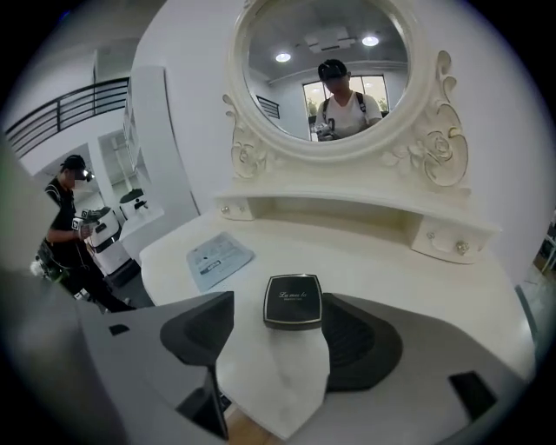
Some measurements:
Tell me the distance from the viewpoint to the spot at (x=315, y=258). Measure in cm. 22
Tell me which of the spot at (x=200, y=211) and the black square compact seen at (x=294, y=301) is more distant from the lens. spot at (x=200, y=211)
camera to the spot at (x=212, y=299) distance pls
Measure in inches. 3
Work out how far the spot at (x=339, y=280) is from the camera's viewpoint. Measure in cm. 17
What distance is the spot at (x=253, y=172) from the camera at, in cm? 42
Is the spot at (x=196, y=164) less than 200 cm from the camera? Yes.
